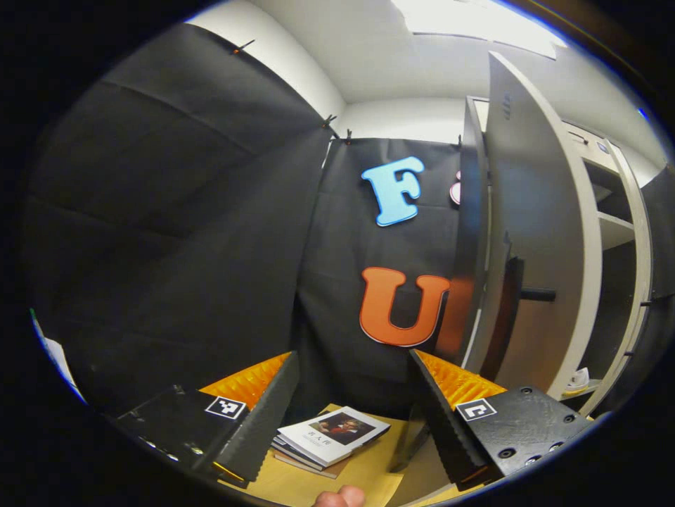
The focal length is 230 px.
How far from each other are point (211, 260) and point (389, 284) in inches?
21.89

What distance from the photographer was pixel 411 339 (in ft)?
2.16

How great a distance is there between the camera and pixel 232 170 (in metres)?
0.56

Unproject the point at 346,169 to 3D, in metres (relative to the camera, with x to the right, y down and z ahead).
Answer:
(0.034, -0.416, 0.917)

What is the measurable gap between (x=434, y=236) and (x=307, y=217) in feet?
1.58

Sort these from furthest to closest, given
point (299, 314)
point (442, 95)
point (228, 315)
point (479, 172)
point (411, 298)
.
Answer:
1. point (442, 95)
2. point (299, 314)
3. point (411, 298)
4. point (228, 315)
5. point (479, 172)

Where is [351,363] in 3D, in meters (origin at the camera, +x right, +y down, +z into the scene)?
(0.041, 0.440, 0.705)

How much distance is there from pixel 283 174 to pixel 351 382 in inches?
34.49

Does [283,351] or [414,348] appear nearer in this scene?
[414,348]

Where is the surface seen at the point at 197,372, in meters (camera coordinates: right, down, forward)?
(-0.423, 0.383, 0.471)

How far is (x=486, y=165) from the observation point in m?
0.29

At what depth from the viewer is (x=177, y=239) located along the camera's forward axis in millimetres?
458

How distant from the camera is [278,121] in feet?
2.12

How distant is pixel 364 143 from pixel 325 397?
1262 millimetres

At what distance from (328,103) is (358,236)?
1417 mm

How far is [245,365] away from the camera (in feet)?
2.02

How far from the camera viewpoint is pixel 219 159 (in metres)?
0.51

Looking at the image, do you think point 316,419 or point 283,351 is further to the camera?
point 283,351

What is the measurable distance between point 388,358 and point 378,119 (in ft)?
5.83

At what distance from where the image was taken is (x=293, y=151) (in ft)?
2.48

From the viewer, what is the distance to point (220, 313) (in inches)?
22.03

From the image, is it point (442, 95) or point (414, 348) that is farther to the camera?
point (442, 95)

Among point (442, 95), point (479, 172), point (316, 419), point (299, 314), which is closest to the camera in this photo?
point (479, 172)
